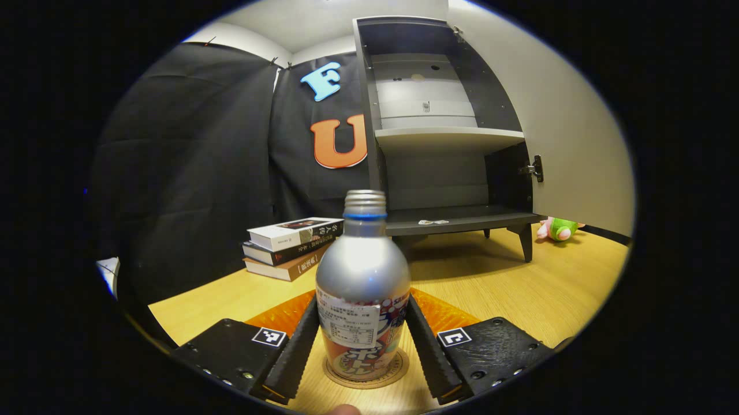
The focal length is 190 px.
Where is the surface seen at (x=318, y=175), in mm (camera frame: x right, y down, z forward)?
(-215, -172, 785)

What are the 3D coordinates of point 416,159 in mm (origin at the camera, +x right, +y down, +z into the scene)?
(153, -178, 543)

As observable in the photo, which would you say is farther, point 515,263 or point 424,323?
point 515,263

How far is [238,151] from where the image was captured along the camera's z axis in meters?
0.647

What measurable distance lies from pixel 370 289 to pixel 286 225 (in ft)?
1.567

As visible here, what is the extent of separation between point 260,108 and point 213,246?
776mm

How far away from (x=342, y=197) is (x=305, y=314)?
69.5 cm

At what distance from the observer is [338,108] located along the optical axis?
2.460 feet

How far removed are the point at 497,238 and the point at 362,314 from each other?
602 mm

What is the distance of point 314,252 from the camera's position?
45.7 centimetres

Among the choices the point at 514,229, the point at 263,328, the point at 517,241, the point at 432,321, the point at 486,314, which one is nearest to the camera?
the point at 263,328

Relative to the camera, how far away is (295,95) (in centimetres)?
77.6

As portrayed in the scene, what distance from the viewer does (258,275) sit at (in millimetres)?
379

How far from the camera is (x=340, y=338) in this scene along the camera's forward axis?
9.2cm

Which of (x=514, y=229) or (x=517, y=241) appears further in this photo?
(x=517, y=241)

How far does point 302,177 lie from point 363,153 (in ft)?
0.993

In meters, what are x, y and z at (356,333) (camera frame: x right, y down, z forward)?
(-0.007, 0.085, 0.088)

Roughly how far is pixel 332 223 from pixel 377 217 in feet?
1.361

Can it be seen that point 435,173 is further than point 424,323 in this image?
Yes

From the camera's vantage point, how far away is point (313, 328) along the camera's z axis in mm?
97

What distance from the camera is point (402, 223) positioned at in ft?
1.137

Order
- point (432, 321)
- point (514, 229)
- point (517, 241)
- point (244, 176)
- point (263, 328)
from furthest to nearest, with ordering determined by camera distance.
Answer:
point (244, 176) > point (517, 241) > point (514, 229) > point (432, 321) > point (263, 328)

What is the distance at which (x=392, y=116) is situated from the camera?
0.552 meters
